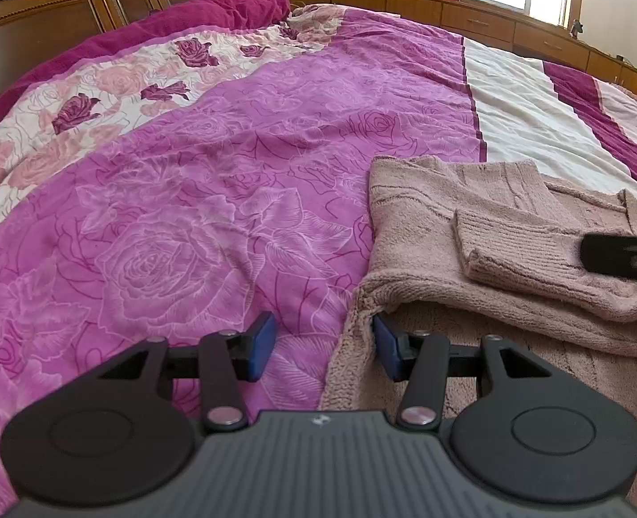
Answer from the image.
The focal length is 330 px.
How far is point (463,263) from where the picture was taken? Answer in a sentence.
Relative to the camera, point (463,263) sits at a depth of 161 millimetres.
Now determine: point (43,256) or point (499,143), which is farther from the camera? Answer in a sentence.
In terms of distance to the camera, between point (43,256) and point (499,143) the larger belongs to point (499,143).
What's the camera depth reading for point (130,34)? Answer in a sentence.
In camera coordinates, point (130,34) has a depth of 509 millimetres.
Depth of point (497,54) from the viewer? Answer in a sentence.
Point (497,54) appears at a camera distance of 804 millimetres.
When you look at this photo, can you tell me which of the two, point (327,229) or point (349,142), is positioned farther away from the camera that took it? Answer in a sentence.
Of point (327,229) and point (349,142), the one farther from the camera is point (349,142).
How far would I have to move to get from point (130,34) to point (349,142) in a straight line? Answer in a sentence.
The real-world distance between point (130,34) and point (349,142) is approximately 602 millimetres.
